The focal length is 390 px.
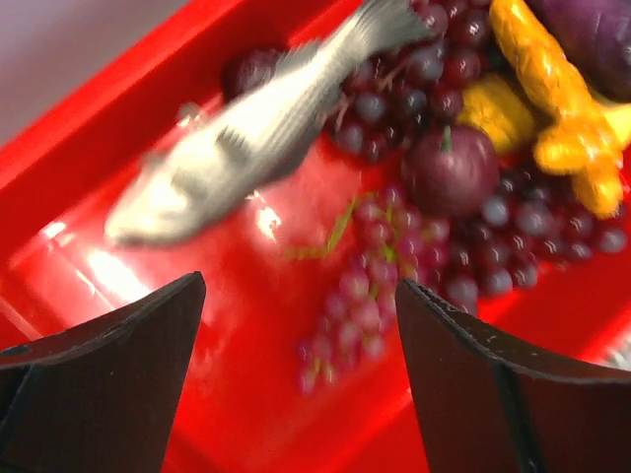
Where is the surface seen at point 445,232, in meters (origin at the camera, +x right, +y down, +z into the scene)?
(0.084, -0.004, 0.248)

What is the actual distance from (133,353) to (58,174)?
14.2 cm

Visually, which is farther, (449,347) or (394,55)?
(394,55)

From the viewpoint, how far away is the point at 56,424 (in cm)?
6.7

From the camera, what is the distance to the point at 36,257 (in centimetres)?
23.3

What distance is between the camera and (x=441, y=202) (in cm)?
22.6

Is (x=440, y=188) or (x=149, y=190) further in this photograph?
(x=440, y=188)

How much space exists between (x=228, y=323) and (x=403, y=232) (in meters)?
0.131

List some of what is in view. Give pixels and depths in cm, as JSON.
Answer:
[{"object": "red tray", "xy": [246, 355], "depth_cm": 26.4}, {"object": "grey fish", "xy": [246, 138], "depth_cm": 18.5}, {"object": "yellow fruit", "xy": [570, 134], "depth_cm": 19.4}, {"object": "purple eggplant", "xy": [592, 30], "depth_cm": 21.3}]

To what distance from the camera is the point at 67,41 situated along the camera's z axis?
0.746ft

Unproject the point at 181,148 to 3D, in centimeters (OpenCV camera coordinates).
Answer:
(-6.5, -4.5, 19.0)

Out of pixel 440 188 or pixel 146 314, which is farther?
pixel 440 188

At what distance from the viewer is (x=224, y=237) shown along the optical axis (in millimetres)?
255

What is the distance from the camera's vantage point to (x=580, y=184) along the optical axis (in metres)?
0.197

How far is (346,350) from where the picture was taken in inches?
9.58

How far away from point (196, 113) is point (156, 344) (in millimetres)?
176

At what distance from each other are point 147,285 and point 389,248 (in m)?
0.156

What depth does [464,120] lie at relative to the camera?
9.50 inches
